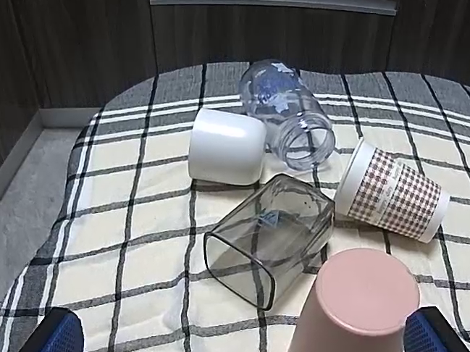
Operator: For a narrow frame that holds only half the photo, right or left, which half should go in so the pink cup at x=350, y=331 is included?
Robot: Right
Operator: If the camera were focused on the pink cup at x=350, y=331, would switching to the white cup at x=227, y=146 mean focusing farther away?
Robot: Yes
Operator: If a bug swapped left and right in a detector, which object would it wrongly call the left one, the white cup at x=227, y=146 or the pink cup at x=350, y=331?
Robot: The pink cup
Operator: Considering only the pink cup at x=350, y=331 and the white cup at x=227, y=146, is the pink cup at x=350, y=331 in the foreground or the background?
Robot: The foreground
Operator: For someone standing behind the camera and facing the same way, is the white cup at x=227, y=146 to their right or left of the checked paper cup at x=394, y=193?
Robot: Left
